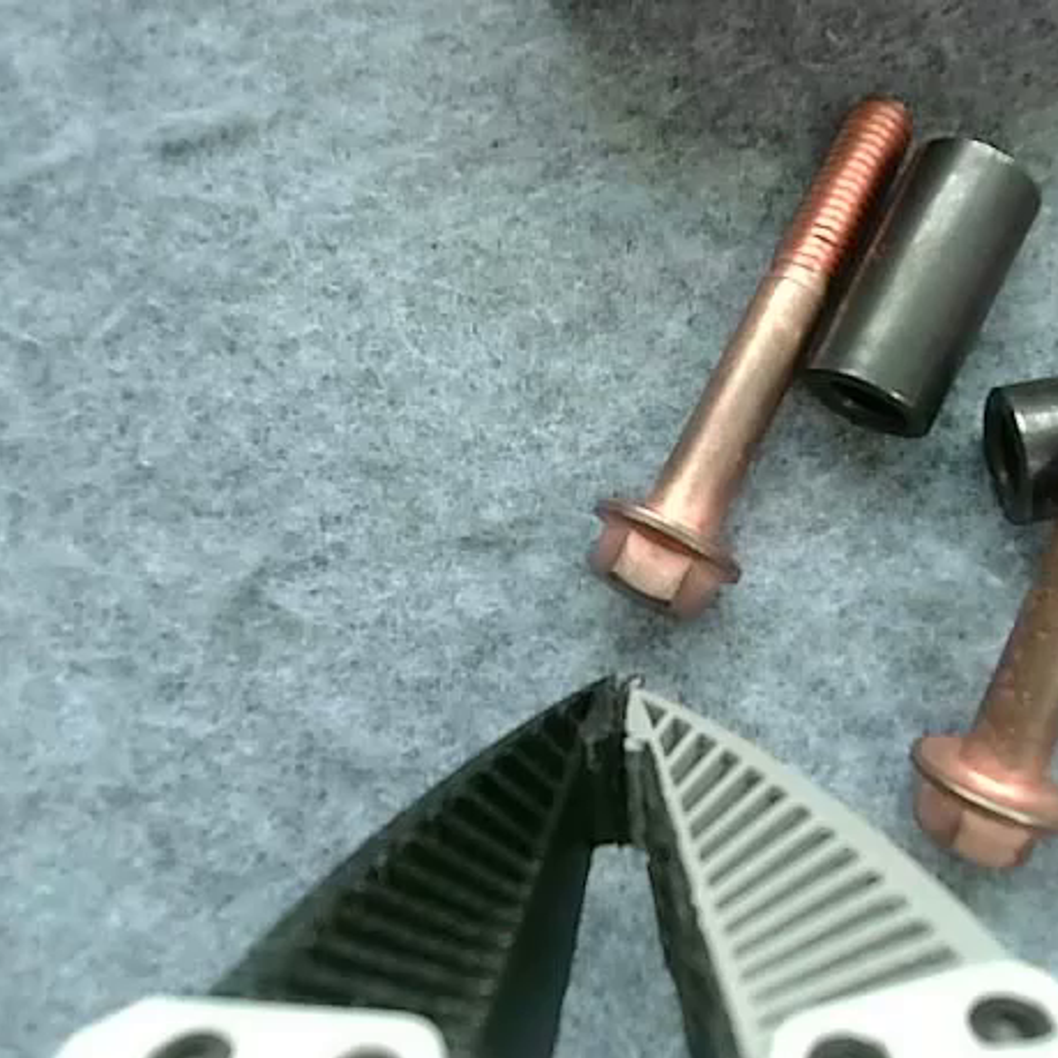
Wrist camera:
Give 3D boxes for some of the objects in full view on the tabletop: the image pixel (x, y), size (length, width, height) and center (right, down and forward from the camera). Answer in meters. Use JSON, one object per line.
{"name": "black metal sleeve", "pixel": [953, 227], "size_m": [0.036, 0.017, 0.017], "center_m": [0.050, -0.030, 0.129]}

